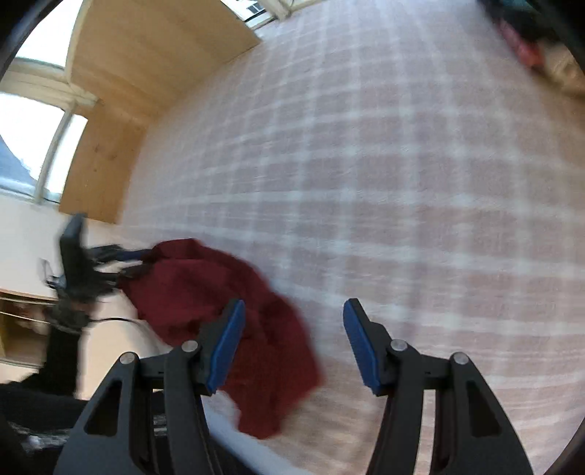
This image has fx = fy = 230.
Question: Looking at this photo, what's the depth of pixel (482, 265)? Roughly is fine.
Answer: 4 inches.

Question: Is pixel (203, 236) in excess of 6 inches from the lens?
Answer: Yes.

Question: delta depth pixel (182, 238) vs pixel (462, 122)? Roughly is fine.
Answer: 6 inches.

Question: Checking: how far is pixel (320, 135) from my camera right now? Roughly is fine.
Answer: 7 inches.

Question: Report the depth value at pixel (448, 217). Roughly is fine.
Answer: 5 inches.

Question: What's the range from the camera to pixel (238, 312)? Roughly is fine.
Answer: 4 inches.

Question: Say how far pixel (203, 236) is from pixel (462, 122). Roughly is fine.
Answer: 11 inches.

